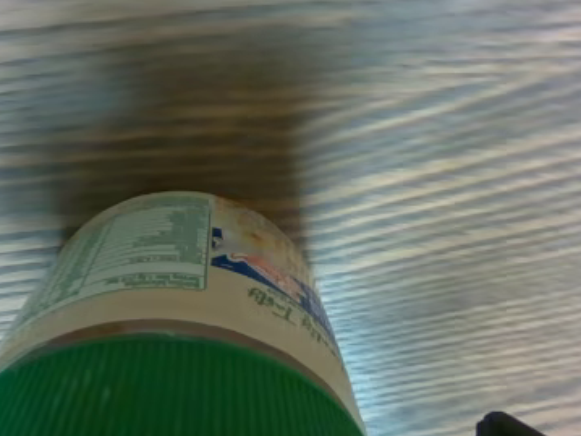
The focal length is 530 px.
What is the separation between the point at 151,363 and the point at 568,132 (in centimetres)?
11.3

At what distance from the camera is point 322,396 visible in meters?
0.074

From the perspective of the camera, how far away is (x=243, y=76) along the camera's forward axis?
0.116 m

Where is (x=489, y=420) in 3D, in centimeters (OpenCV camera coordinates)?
(3.4, 3.5, 9.3)

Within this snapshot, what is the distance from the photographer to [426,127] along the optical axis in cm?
12.6

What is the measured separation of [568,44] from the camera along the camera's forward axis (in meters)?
0.123

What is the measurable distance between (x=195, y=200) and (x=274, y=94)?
2.9cm

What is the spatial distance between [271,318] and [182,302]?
0.014 metres

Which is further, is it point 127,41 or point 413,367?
point 413,367

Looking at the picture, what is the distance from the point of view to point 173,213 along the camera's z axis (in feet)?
0.353

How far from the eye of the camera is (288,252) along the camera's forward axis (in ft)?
0.382

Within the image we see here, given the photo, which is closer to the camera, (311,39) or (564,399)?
(311,39)

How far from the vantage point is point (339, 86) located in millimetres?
120

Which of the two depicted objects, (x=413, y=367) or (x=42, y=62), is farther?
(x=413, y=367)

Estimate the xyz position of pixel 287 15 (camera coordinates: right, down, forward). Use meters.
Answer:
(-0.001, -0.042, 0.113)

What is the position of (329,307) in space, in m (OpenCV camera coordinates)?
(0.010, 0.024, 0.140)

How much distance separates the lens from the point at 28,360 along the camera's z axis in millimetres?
66

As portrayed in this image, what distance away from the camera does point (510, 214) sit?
13.7cm

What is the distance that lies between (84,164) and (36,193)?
0.046ft

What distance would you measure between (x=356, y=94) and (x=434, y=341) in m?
0.072

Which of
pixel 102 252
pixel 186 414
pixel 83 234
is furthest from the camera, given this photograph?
pixel 83 234

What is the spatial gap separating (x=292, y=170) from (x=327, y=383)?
0.059 m

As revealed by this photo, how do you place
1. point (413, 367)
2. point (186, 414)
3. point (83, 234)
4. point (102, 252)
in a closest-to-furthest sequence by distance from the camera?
point (186, 414) → point (102, 252) → point (83, 234) → point (413, 367)
